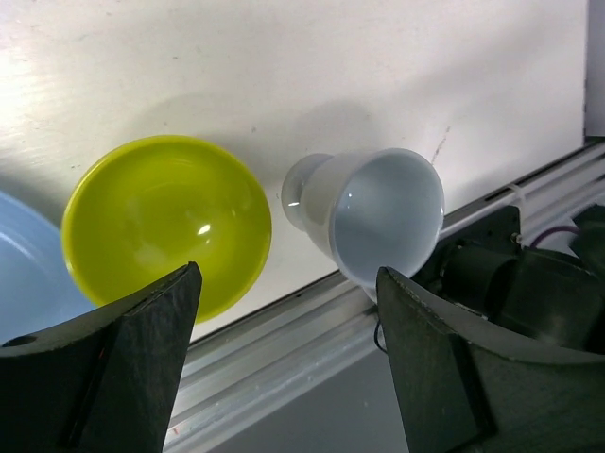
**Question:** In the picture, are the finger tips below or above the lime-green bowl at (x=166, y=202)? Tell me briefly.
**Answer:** The finger tips appear below the lime-green bowl at (x=166, y=202) in the picture.

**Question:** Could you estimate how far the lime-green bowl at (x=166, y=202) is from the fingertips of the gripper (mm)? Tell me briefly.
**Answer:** Approximately 126 millimeters.

